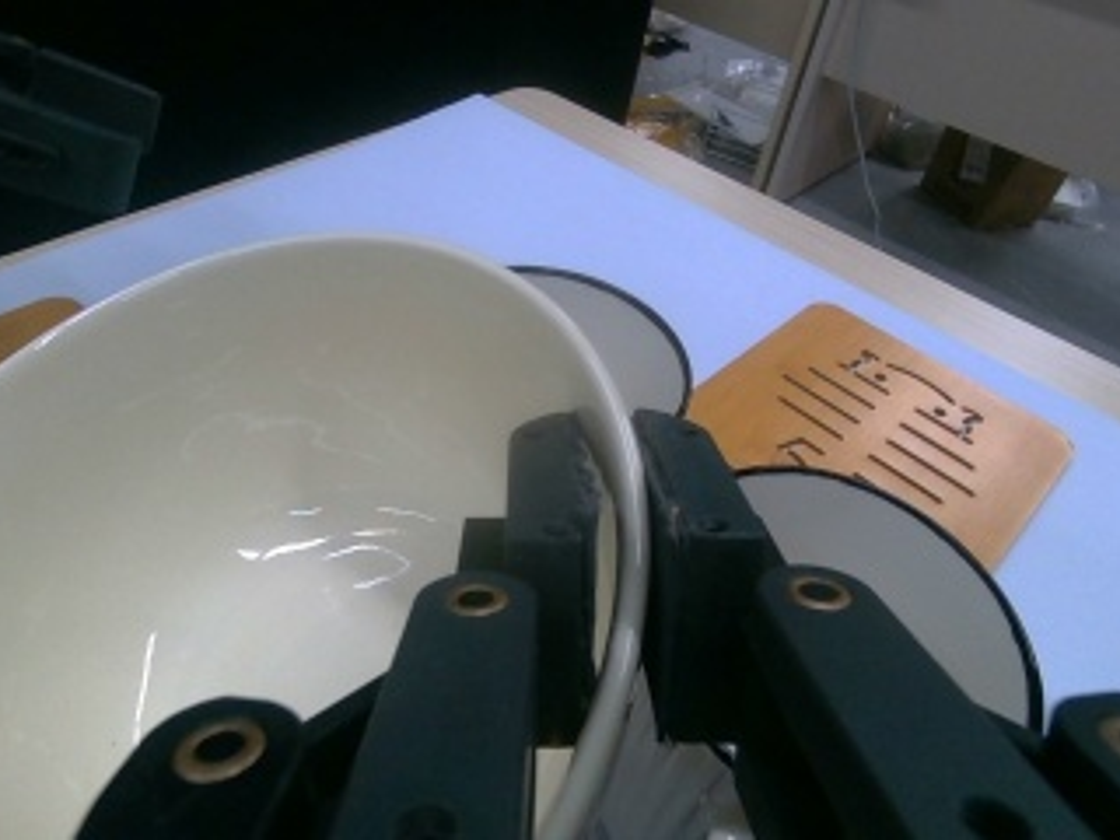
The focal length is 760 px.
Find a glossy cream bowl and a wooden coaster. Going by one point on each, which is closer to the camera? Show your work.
Glossy cream bowl: pixel (152, 537), depth ≈ 13.8 cm
Wooden coaster: pixel (831, 400), depth ≈ 35.2 cm
Depths: 13.8 < 35.2
Answer: glossy cream bowl
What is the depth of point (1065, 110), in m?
1.346
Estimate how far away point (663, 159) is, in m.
0.562
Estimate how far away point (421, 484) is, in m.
0.147
